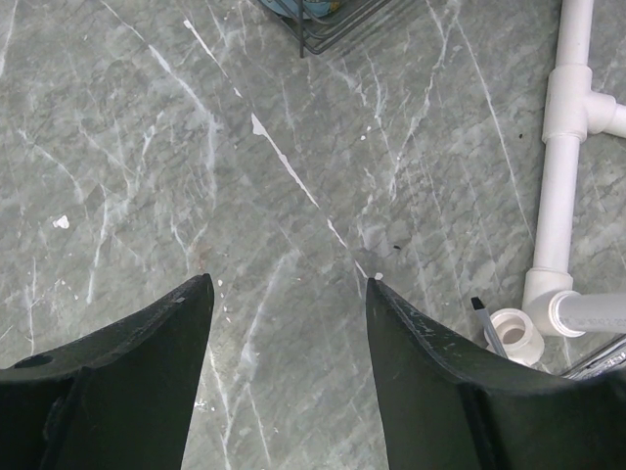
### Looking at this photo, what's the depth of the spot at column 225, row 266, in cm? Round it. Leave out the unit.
34

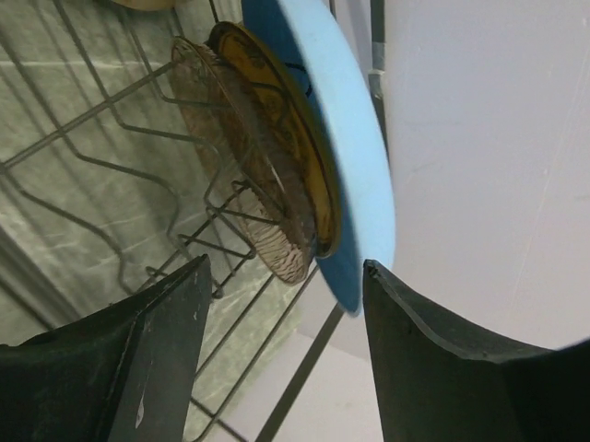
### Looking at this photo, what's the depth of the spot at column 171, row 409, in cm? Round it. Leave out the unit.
11

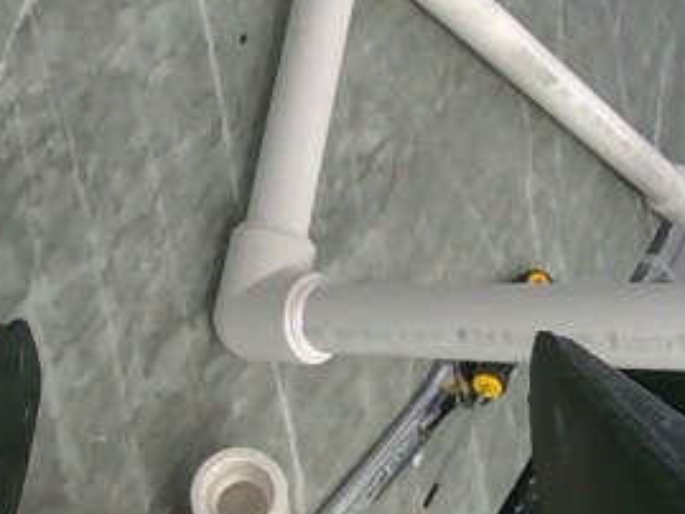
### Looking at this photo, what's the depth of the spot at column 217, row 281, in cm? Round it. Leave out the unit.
43

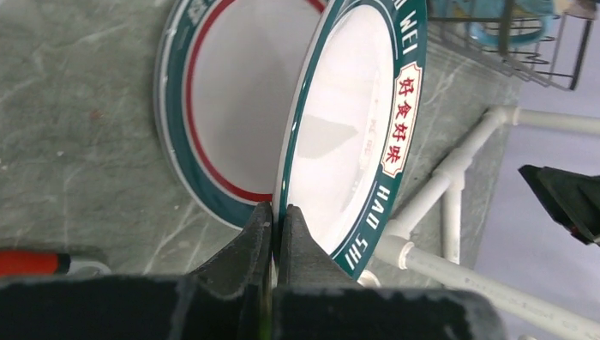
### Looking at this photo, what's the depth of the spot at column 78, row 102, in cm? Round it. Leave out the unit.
19

